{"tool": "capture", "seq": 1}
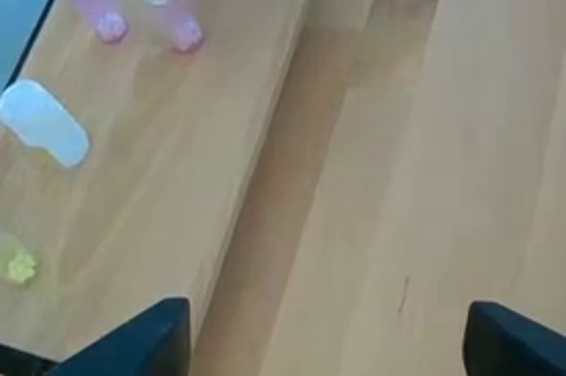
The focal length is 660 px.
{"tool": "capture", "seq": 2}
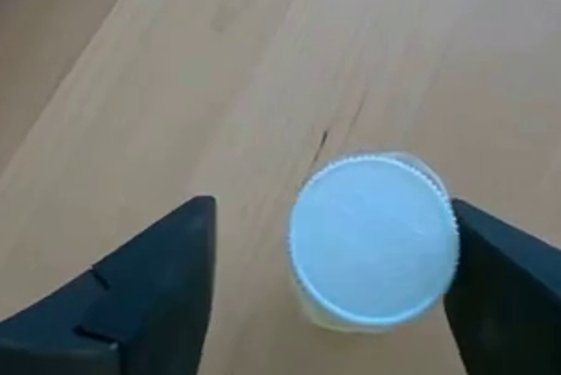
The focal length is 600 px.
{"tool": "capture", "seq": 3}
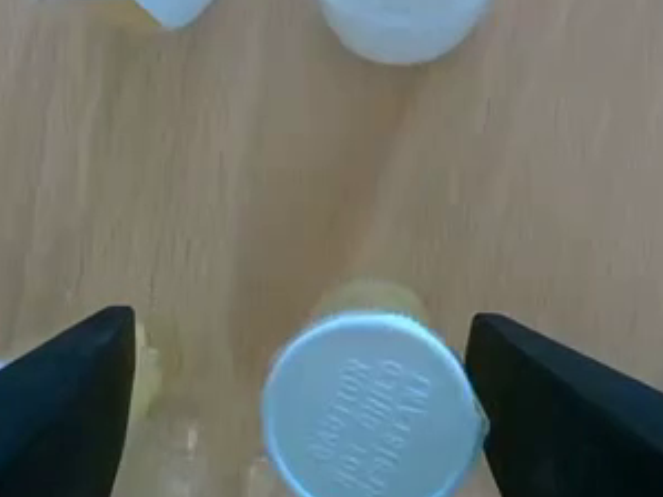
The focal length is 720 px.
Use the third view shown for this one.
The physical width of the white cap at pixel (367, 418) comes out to 27 millimeters.
